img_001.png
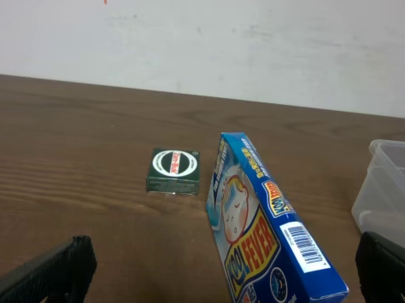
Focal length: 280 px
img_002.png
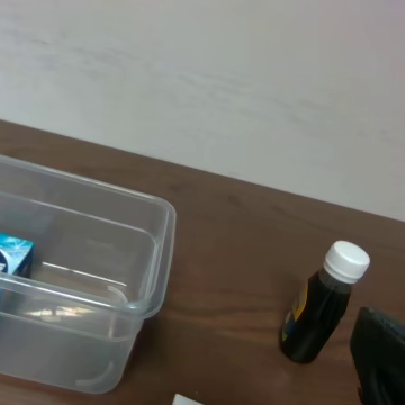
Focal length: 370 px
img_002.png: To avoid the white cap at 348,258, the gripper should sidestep left.
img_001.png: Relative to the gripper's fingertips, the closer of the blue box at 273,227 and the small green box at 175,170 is the blue box.
